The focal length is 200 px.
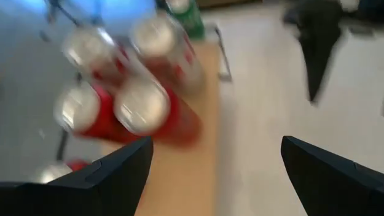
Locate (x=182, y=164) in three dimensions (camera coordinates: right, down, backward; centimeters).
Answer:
(-1.4, 8.2, -28.7)

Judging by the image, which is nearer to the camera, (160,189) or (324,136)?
(160,189)

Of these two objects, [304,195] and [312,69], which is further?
[312,69]

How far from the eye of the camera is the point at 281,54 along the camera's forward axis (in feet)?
1.48

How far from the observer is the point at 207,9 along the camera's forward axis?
0.55 m

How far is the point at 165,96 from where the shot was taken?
18.8 cm

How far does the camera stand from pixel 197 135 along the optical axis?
11.23 inches

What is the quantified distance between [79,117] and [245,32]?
0.43 meters

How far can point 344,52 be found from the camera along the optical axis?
0.41 metres

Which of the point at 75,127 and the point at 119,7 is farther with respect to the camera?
the point at 119,7

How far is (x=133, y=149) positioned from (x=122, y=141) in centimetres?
19.3

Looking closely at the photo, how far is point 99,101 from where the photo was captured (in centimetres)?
21.1

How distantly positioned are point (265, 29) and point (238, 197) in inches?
15.34

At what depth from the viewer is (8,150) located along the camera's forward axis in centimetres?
157.7

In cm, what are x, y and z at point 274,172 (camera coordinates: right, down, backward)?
(16.1, 12.4, -38.2)

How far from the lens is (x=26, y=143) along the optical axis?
1.54 meters

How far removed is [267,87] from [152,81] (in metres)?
0.32

